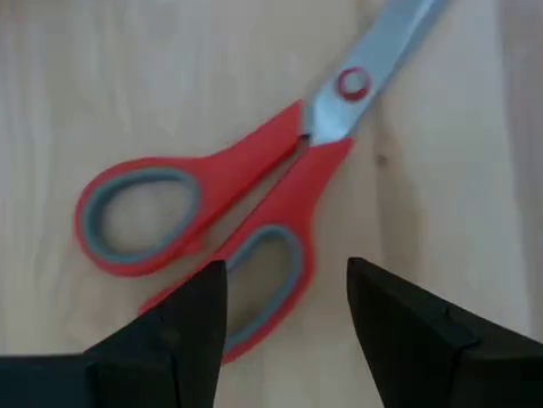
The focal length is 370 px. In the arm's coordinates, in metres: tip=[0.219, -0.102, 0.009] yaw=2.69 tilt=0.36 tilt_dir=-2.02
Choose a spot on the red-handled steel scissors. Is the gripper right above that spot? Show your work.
Red-handled steel scissors: at (258, 214)
Going straight down, the gripper lands at: (279, 263)
Offset right in the picture ≈ -0.007 m
Offset up in the picture ≈ 0.017 m
Picture right, in the arm's axes = (cos(yaw), sin(yaw)) = (cos(2.69), sin(2.69)) = (-0.900, 0.436)
Picture up, in the arm's axes = (-sin(yaw), cos(yaw)) = (-0.436, -0.900)
Move = offset right × picture right + offset up × picture up = -0.007 × (-0.900, 0.436) + 0.017 × (-0.436, -0.900) = (-0.001, -0.018) m
New position = tip + move = (0.219, -0.102) + (-0.001, -0.018) = (0.218, -0.120) m
Length of the move = √((-0.001)² + (-0.018)²) = 0.018 m
Lined up (within 0.02 m)? 0.018 < 0.02, so yes
